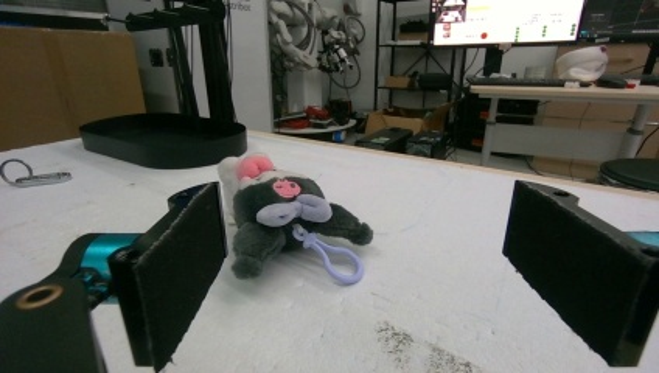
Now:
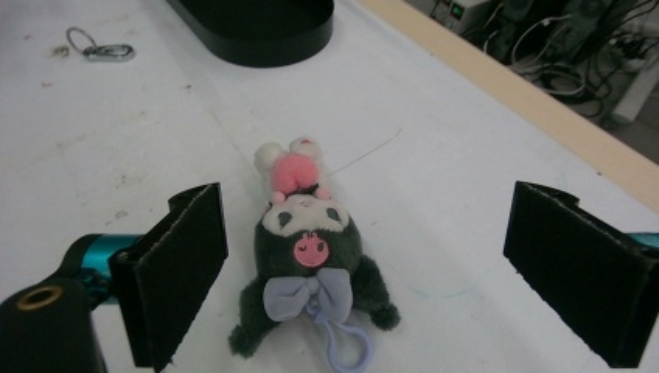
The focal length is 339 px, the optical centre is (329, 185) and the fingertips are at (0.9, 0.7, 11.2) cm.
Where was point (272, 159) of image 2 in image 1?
[234, 163]
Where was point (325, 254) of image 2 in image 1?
[298, 189]
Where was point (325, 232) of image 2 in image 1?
[293, 178]
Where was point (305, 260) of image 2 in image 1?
[284, 193]
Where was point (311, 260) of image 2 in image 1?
[289, 193]
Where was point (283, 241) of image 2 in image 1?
[263, 186]
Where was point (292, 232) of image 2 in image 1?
[268, 179]
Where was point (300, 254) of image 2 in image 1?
[279, 190]
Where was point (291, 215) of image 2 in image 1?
[262, 176]
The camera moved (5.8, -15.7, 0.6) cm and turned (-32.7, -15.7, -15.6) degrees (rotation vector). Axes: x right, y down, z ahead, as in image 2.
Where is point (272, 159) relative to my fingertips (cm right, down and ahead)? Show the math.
In image 1: (234, 163)
Lens distortion: small
Without the rotation = (234, 163) rotated by (32.7, 15.7, 15.6) degrees = (362, -77)
Parallax in y = -77 - 159 = -236 px
Pixels from centre = -77 - 185 = -262 px
Depth = (focal length * move down - pixels from centre * move ahead) / parallax = (339 * (-15.7) - (-262) * 0.6) / (-236) = (-5322.3 - (-157.2)) / (-236) = -5165.1 / (-236) = 21.9 cm
Right of the camera = (x - centre x) * depth / focal length = (272 - 329) * 21.9 / 339 = -3.7 cm
Down from the camera = (y - centre y) * depth / focal length = (159 - 185) * 21.9 / 339 = -1.7 cm
From the fingertips = (right, down, depth) - fingertips = (-3.7, -1.7, 21.9) - (0.9, 0.7, 11.2) = (-4.6, -2.4, 10.7) cm
Is that point where the fingertips would close? no
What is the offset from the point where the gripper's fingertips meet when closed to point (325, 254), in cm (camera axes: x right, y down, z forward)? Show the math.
In image 1: (298, 189)
Lens distortion: small
Without the rotation = (298, 189) rotated by (32.7, 15.7, 15.6) degrees = (427, -24)
Parallax in y = -24 - 254 = -278 px
Pixels from centre = -24 - 185 = -209 px
Depth = (focal length * move down - pixels from centre * move ahead) / parallax = (339 * (-15.7) - (-209) * 0.6) / (-278) = (-5322.3 - (-125.4)) / (-278) = -5196.9 / (-278) = 18.7 cm
Right of the camera = (x - centre x) * depth / focal length = (325 - 329) * 18.7 / 339 = -0.2 cm
Down from the camera = (y - centre y) * depth / focal length = (254 - 185) * 18.7 / 339 = 3.8 cm
From the fingertips = (right, down, depth) - fingertips = (-0.2, 3.8, 18.7) - (0.9, 0.7, 11.2) = (-1.1, 3.1, 7.5) cm
Is that point where the fingertips would close? no
